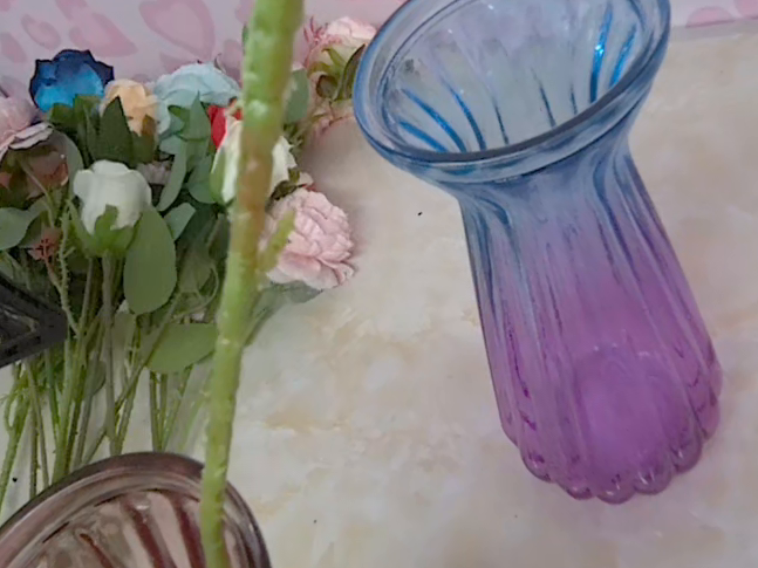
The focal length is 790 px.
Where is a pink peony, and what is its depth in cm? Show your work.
Location: (319, 250)
Edges: (310, 189), (310, 286)
Span in the image = 286 - 189 = 97 px
Real span ~ 6.2 cm
Depth = focal length * real span / span in the image = 790 * 6.2 / 97 = 50.5 cm
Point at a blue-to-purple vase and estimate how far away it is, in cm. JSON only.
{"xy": [513, 64], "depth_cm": 27.8}
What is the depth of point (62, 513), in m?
0.201
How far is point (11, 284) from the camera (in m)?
0.386
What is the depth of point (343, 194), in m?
0.572
